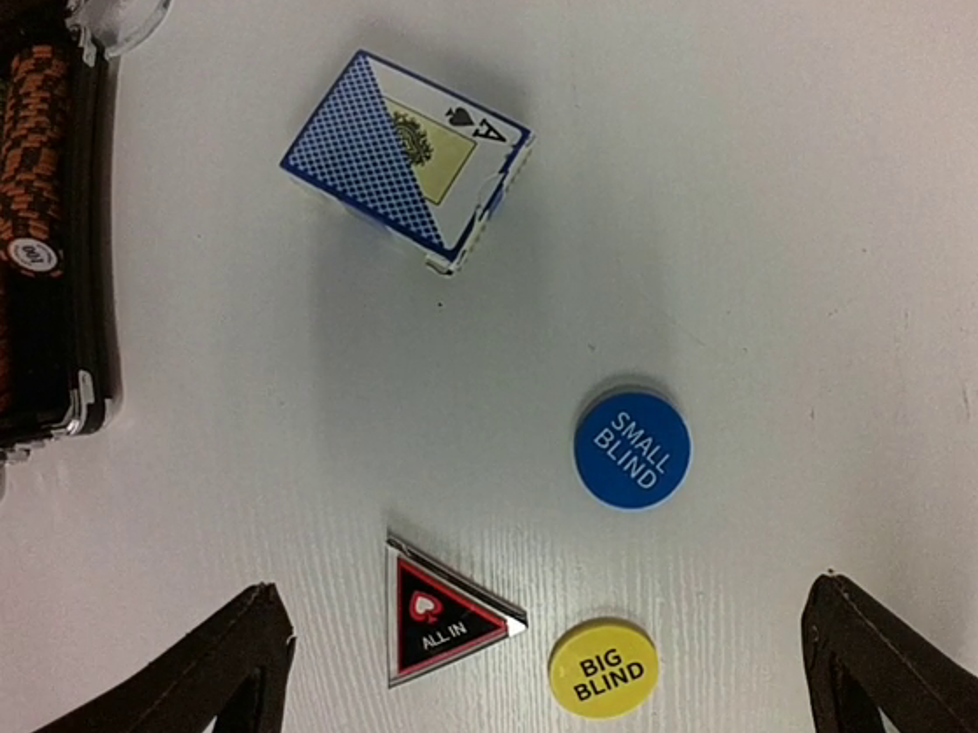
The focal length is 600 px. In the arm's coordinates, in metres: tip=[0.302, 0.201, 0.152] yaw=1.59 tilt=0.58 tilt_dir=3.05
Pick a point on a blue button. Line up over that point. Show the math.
Blue button: pixel (632, 438)
Where the gripper would land: (518, 489)
Error right in the image: about 0.048 m
Error up in the image: about 0.021 m
Image right, in the arm's axes = (cos(yaw), sin(yaw)) = (cos(1.59), sin(1.59)) = (-0.019, 1.000)
Image up, in the arm's axes = (-sin(yaw), cos(yaw)) = (-1.000, -0.019)
Move = error right * image right + error up * image up = 0.048 * (-0.019, 1.000) + 0.021 * (-1.000, -0.019) = (-0.022, 0.048) m
Goal = tip + move = (0.302, 0.201) + (-0.022, 0.048) = (0.280, 0.249) m
Distance to move = sqrt((-0.022)^2 + 0.048^2) = 0.053 m
Lined up already (within 0.02 m)? 0.053 >= 0.02, so no
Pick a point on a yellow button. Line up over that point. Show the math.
Yellow button: pixel (604, 669)
Where the gripper would land: (518, 489)
Error right in the image: about 0.035 m
Error up in the image: about -0.086 m
Image right, in the arm's axes = (cos(yaw), sin(yaw)) = (cos(1.59), sin(1.59)) = (-0.019, 1.000)
Image up, in the arm's axes = (-sin(yaw), cos(yaw)) = (-1.000, -0.019)
Move = error right * image right + error up * image up = 0.035 * (-0.019, 1.000) + (-0.086) * (-1.000, -0.019) = (0.085, 0.037) m
Goal = tip + move = (0.302, 0.201) + (0.085, 0.037) = (0.387, 0.238) m
Distance to move = sqrt(0.085^2 + 0.037^2) = 0.093 m
Lined up already (within 0.02 m)? 0.093 >= 0.02, so no
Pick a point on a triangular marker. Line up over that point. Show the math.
Triangular marker: pixel (445, 618)
Where the gripper would land: (518, 489)
Error right in the image: about -0.033 m
Error up in the image: about -0.056 m
Image right, in the arm's axes = (cos(yaw), sin(yaw)) = (cos(1.59), sin(1.59)) = (-0.019, 1.000)
Image up, in the arm's axes = (-sin(yaw), cos(yaw)) = (-1.000, -0.019)
Move = error right * image right + error up * image up = -0.033 * (-0.019, 1.000) + (-0.056) * (-1.000, -0.019) = (0.057, -0.032) m
Goal = tip + move = (0.302, 0.201) + (0.057, -0.032) = (0.359, 0.169) m
Distance to move = sqrt(0.057^2 + (-0.032)^2) = 0.065 m
Lined up already (within 0.02 m)? 0.065 >= 0.02, so no
